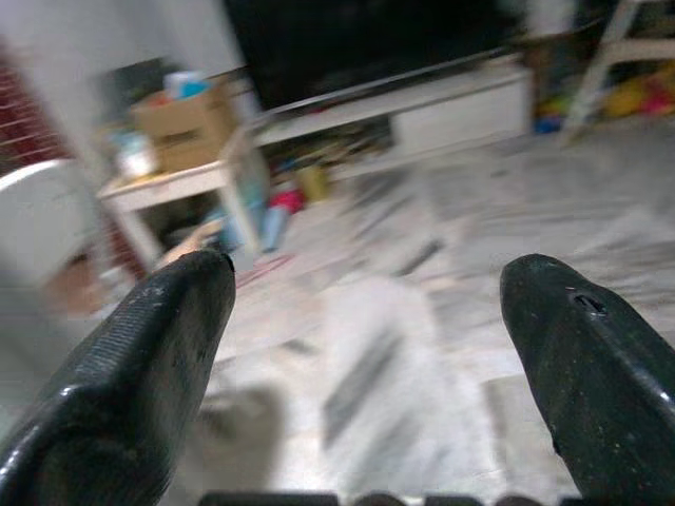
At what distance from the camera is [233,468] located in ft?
3.117

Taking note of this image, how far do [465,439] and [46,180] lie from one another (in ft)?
2.804

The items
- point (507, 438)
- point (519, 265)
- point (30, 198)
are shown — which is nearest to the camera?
point (519, 265)

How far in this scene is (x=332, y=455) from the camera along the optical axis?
0.914 metres

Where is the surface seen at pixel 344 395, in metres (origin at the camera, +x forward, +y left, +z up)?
(1.029, -0.006, -0.345)

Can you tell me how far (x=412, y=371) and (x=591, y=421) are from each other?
3.299 ft

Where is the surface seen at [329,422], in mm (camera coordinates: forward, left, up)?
(981, 28, -389)

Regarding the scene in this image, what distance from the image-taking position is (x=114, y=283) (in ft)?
2.670

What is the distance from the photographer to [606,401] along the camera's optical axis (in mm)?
65

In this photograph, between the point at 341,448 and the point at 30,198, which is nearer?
the point at 30,198

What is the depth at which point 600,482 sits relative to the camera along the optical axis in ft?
0.225

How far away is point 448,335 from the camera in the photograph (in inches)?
43.09

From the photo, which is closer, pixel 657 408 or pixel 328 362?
pixel 657 408

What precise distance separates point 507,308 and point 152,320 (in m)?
0.078

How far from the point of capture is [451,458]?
85.1 centimetres

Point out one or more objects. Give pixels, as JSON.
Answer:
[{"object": "cardboard box", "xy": [186, 125]}]

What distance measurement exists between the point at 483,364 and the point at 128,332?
1.033 meters

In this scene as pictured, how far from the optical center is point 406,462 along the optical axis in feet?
2.839
